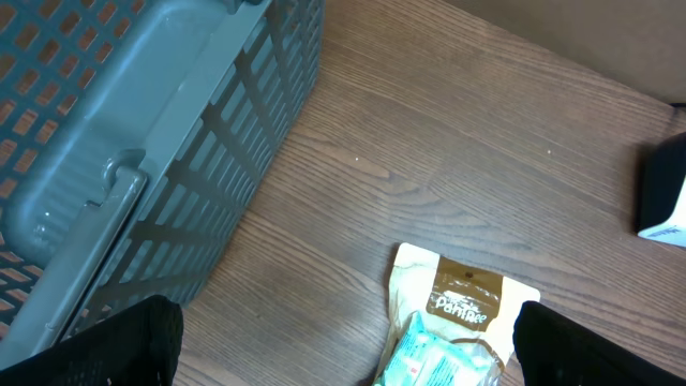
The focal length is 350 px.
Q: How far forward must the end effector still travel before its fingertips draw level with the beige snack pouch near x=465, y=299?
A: The forward offset of the beige snack pouch near x=465, y=299 from the gripper's fingertips along the gripper's axis is 20.1 centimeters.
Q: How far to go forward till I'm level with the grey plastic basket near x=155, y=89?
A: Moving straight along its axis, the tool tip reaches the level of the grey plastic basket near x=155, y=89 after 36.9 centimeters.
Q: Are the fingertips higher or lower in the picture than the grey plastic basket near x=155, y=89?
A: In the picture, the fingertips appear lower than the grey plastic basket near x=155, y=89.
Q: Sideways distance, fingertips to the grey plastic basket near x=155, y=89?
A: The side offset from the fingertips to the grey plastic basket near x=155, y=89 works out to 23.3 centimeters left.
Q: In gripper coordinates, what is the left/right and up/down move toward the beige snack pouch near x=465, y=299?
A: To center the beige snack pouch near x=465, y=299 on the tool axis, the gripper moves 12.4 centimeters right and 18.1 centimeters down.
